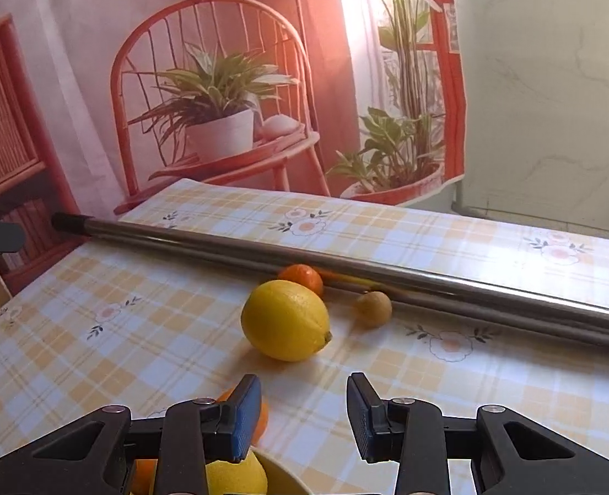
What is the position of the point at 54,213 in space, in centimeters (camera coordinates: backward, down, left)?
(-66.1, -7.3, 46.1)

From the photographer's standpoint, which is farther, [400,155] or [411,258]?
[400,155]

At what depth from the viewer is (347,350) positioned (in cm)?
28.7

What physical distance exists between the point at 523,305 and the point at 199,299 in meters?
0.276

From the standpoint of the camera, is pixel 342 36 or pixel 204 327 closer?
pixel 204 327

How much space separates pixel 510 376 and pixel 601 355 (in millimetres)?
77

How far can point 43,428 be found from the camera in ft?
0.850

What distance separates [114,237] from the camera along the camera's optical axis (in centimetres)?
50.4

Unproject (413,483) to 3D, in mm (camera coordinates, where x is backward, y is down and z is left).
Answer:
(-60, 40, -19)

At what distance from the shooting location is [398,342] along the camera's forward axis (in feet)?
0.932

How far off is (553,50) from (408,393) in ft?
3.920

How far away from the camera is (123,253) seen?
483 millimetres

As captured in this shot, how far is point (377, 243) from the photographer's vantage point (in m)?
0.401

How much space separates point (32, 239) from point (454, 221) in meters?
0.709

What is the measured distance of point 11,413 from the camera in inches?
10.83

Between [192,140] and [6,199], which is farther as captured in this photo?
[192,140]

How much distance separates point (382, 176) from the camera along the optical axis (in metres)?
1.030

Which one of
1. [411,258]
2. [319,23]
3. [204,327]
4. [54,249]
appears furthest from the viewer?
[319,23]

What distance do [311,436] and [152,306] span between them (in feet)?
0.715

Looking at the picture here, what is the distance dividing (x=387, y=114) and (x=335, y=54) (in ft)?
0.691

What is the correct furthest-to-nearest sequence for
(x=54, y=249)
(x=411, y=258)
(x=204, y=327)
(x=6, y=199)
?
(x=54, y=249)
(x=6, y=199)
(x=411, y=258)
(x=204, y=327)

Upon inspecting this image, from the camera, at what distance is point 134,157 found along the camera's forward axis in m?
0.719

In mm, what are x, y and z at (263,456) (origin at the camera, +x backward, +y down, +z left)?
(-192, 107, 21)
